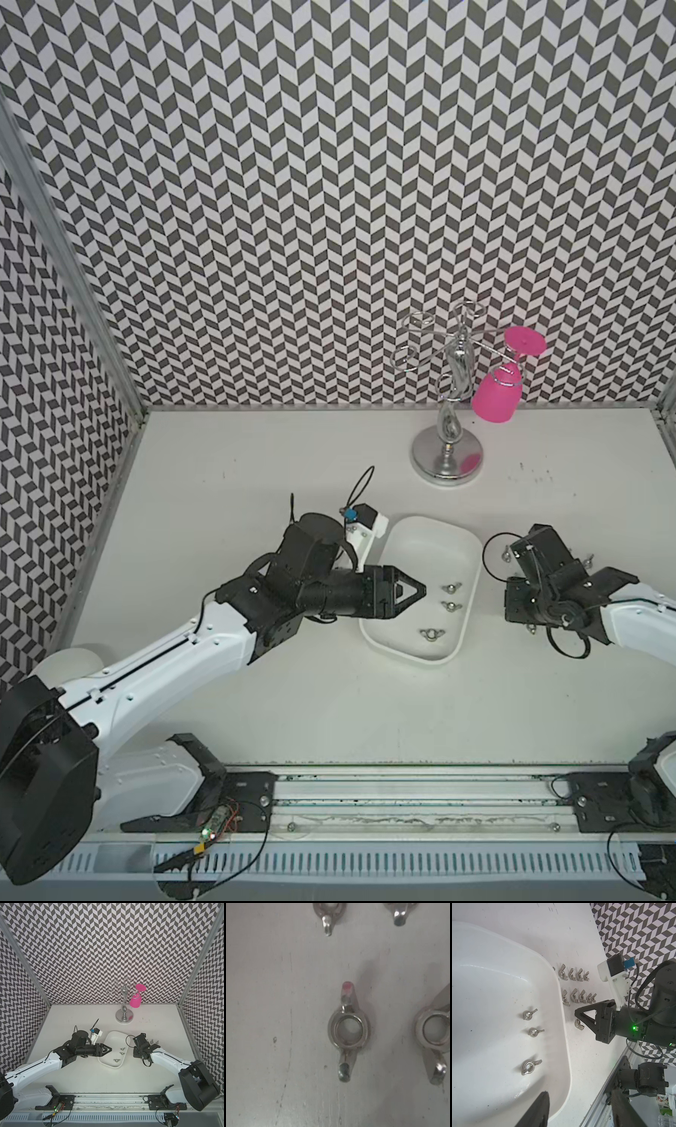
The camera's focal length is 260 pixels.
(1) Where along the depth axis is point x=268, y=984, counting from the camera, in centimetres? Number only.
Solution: 13
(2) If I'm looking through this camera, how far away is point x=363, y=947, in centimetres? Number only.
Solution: 13
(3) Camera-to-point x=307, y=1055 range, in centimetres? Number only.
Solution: 13
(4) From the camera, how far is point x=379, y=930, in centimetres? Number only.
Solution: 12
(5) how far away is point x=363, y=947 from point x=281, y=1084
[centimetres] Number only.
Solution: 7
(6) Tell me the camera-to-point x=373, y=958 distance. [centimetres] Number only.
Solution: 13
